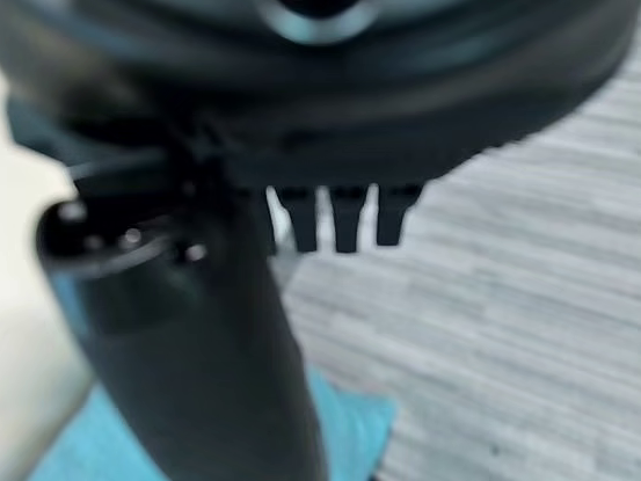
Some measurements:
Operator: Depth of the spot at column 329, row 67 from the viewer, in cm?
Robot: 5 centimeters
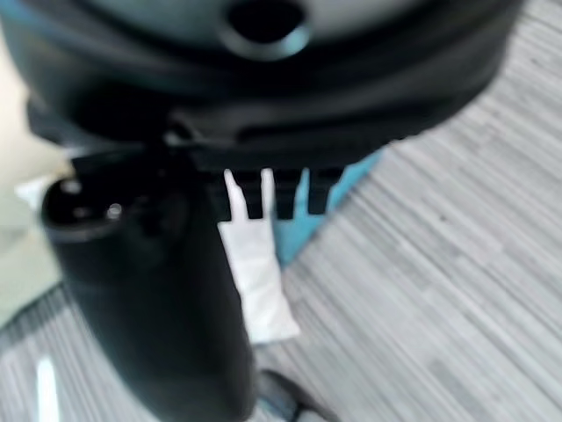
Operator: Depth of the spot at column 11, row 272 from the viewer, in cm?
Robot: 46 centimeters
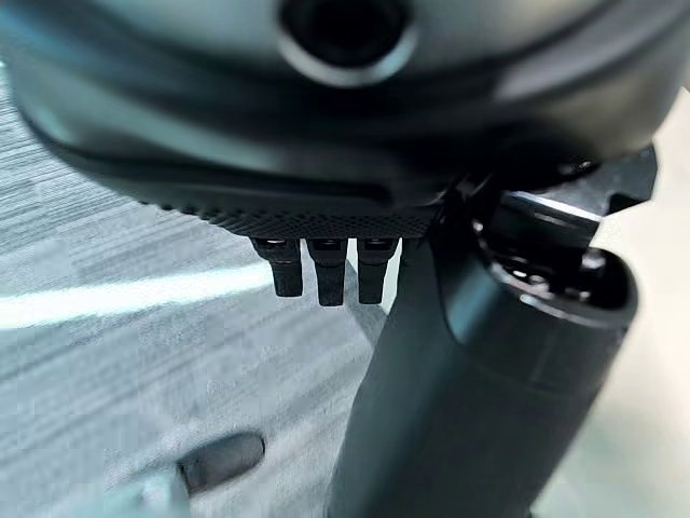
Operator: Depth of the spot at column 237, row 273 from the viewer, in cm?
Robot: 59 centimeters
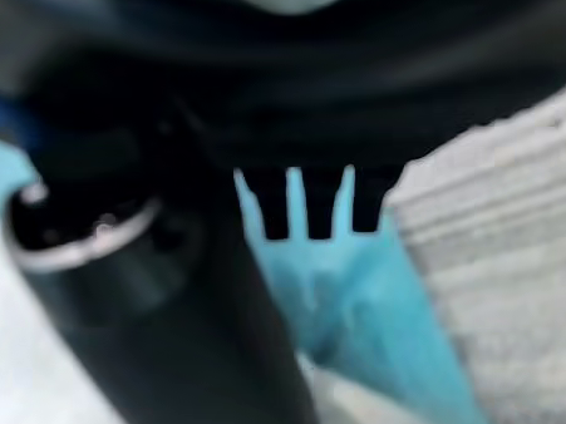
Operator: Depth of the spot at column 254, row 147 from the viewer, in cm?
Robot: 6 centimeters
